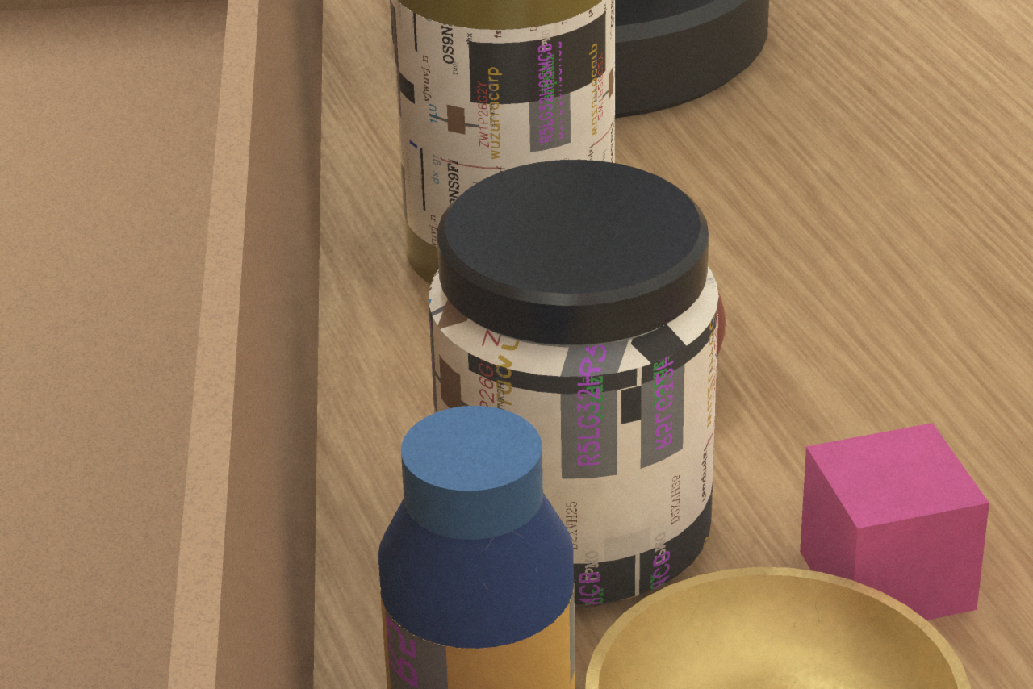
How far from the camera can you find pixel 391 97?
82.4cm

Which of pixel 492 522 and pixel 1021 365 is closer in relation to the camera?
pixel 492 522

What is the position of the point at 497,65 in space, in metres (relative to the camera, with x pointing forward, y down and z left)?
(0.670, -0.079, 0.005)

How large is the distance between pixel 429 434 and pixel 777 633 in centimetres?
11.9

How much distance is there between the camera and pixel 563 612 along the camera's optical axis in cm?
51.5

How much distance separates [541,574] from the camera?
504mm

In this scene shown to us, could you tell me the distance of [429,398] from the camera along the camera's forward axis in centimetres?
67.5

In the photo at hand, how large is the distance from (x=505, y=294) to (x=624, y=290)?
27mm

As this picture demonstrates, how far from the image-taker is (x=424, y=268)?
0.72 m

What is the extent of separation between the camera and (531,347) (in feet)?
1.82

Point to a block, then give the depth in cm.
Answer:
[897, 519], 57.1 cm

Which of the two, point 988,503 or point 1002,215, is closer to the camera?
point 988,503

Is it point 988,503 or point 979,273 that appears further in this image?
point 979,273

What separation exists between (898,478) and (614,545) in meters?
0.07

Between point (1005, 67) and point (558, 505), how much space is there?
13.18 inches

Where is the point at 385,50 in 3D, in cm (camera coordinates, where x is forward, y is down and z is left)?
(85.3, -10.6, 4.7)

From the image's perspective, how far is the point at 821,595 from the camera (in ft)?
1.88

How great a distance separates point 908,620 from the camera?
0.56 m
